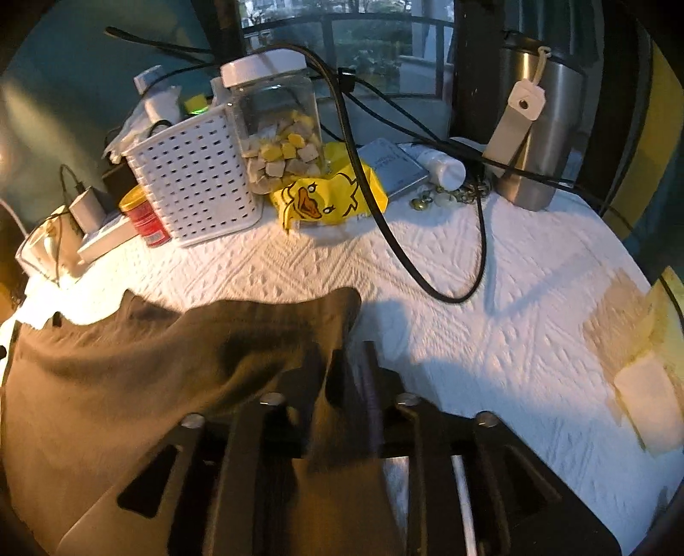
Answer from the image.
**Question:** closest to cam between the spot at (349, 90) and the spot at (502, 119)?
**Answer:** the spot at (502, 119)

**Question:** How far off is the spot at (235, 189) from whoever took this picture?
**Answer:** 201 mm

**Question:** Could you check which is nearer to the camera, the spot at (205, 307) or the spot at (314, 202)?
**Answer:** the spot at (205, 307)

**Question:** What distance separates the spot at (405, 285) from the camera?
**Answer:** 168 mm

**Question:** Give the depth of the spot at (549, 295) relative to the camera.
**Answer:** 144 mm

**Question:** How far are the spot at (502, 119) and the spot at (549, 295) from each other?
**Answer:** 146 mm

